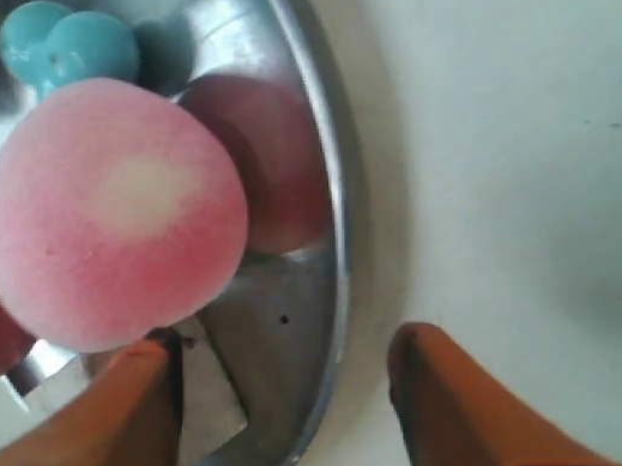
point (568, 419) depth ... 0.16 m
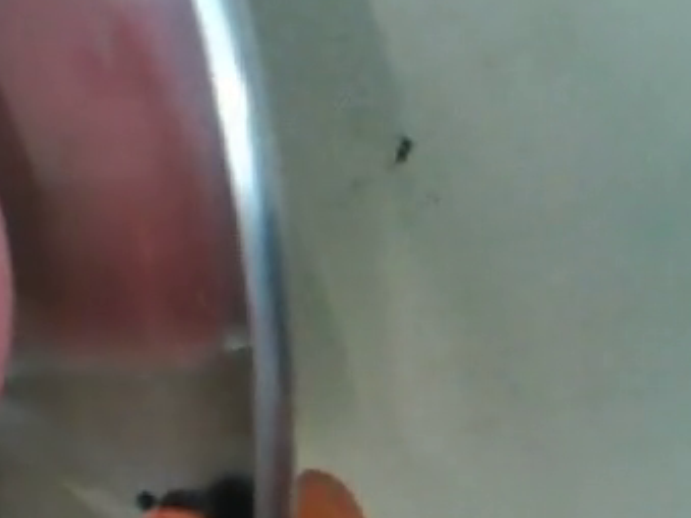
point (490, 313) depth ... 0.14 m
